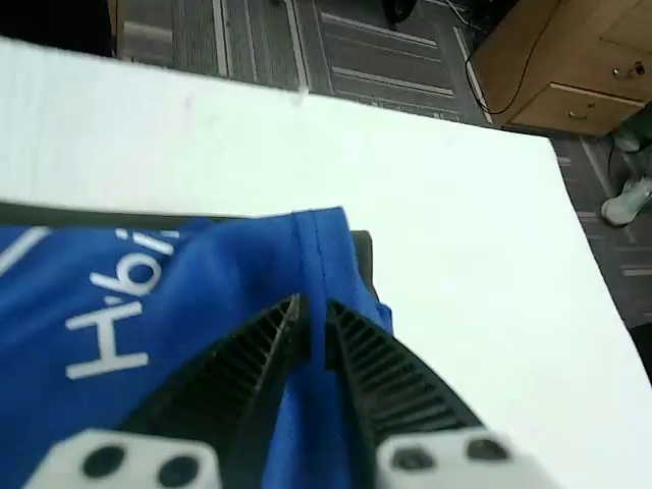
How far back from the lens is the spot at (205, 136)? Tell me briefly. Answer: Roughly 0.9 feet from the viewpoint.
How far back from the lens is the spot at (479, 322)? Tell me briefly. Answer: Roughly 0.9 feet from the viewpoint.
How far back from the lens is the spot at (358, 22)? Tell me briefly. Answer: Roughly 5.1 feet from the viewpoint.
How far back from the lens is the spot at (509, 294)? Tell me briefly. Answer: Roughly 1.0 feet from the viewpoint.
